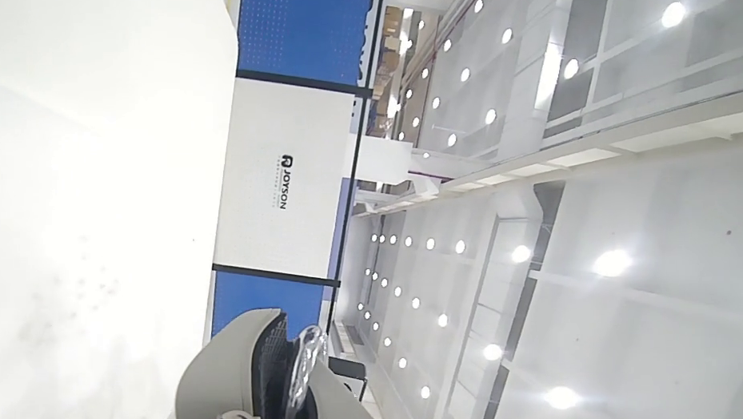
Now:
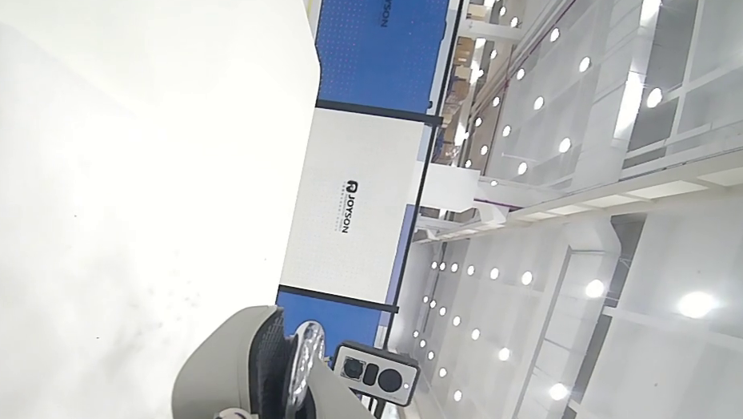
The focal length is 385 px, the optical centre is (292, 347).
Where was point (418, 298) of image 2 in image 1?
[360, 271]
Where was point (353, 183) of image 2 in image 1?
[287, 158]
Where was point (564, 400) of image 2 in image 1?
[497, 359]
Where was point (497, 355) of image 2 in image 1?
[436, 322]
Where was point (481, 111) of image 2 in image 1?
[411, 83]
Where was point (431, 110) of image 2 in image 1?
[361, 81]
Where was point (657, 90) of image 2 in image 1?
[573, 61]
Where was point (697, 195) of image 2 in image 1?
[610, 161]
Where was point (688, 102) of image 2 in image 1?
[602, 73]
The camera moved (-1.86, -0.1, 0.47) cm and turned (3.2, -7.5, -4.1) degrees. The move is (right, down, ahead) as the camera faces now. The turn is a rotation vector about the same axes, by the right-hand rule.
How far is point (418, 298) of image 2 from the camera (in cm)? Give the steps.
In image 1: (360, 271)
Lens distortion: small
Corrected for the turn = (360, 271) rotated by (-3.2, 7.5, 4.1) degrees = (417, 298)
Shift in x = 417 − 418 = -1 px, too small to triangulate
Depth by eye ≈ 697.5 cm
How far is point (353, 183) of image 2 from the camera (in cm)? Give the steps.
In image 1: (287, 158)
Lens distortion: small
Corrected for the turn = (287, 158) rotated by (-3.2, 7.5, 4.1) degrees = (350, 184)
Shift in x = 350 − 353 = -3 px, too small to triangulate
Depth by eye ≈ 253.8 cm
